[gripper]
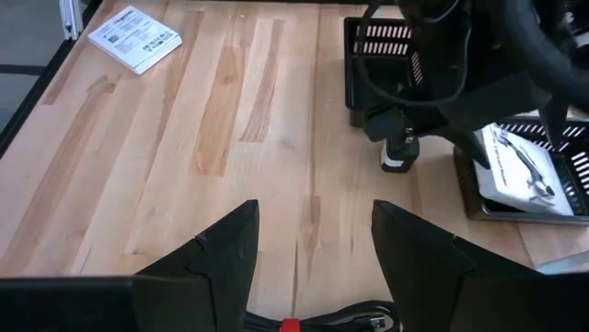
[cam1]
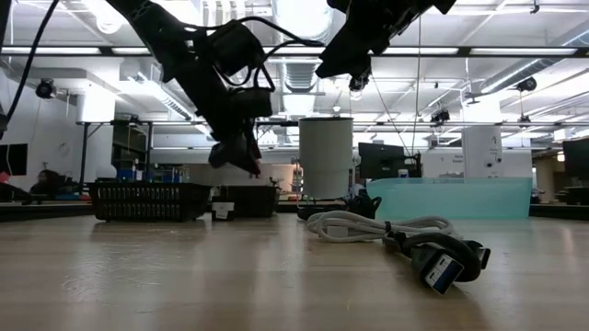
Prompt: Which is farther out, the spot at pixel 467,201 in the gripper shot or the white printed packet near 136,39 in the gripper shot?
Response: the white printed packet near 136,39 in the gripper shot

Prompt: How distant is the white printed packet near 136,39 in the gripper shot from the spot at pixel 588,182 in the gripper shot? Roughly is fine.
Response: ~59cm

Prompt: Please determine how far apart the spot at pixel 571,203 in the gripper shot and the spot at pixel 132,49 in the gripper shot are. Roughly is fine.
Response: ~57cm

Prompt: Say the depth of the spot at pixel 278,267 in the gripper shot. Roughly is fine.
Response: ~29cm

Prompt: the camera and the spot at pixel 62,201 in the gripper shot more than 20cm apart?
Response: yes

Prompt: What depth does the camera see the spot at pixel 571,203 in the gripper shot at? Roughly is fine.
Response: ~30cm

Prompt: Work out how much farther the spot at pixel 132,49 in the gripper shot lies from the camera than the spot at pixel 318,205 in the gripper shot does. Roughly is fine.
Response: ~11cm

